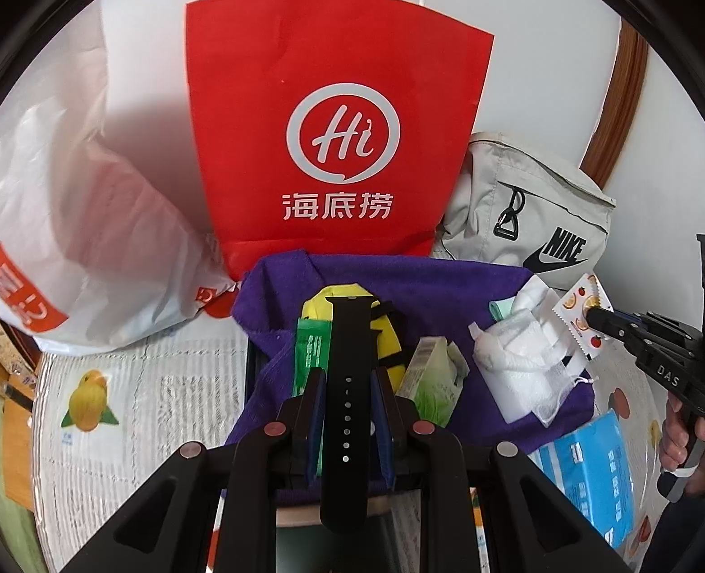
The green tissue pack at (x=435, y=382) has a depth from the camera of 181 millimetres.
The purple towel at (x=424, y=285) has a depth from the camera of 299 millimetres.
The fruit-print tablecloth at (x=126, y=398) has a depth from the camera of 173 millimetres.
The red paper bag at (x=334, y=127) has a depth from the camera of 180 millimetres.
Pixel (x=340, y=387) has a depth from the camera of 121 millimetres.
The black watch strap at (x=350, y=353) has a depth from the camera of 133 millimetres.
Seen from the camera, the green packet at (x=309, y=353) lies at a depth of 208 millimetres.
